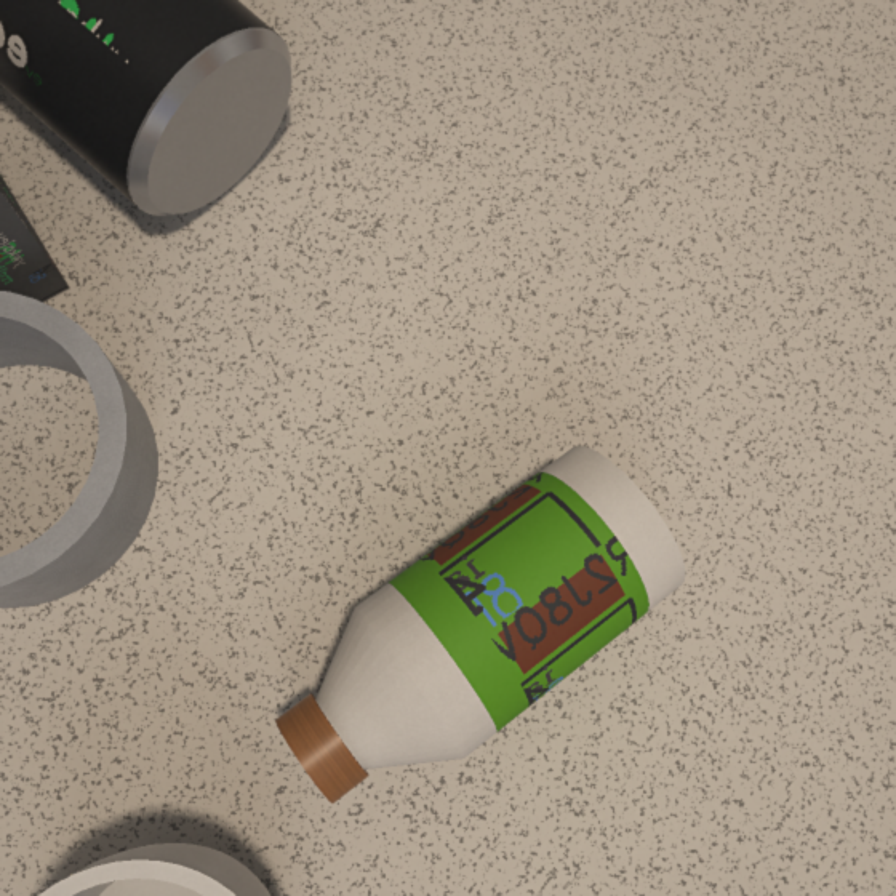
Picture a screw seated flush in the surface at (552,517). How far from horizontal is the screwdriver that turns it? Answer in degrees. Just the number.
62

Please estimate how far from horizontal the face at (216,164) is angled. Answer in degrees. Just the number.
90

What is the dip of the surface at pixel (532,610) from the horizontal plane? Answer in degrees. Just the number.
9

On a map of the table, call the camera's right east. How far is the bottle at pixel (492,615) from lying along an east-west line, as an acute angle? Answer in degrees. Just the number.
37

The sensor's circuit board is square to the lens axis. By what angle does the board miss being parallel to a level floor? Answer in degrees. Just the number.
15

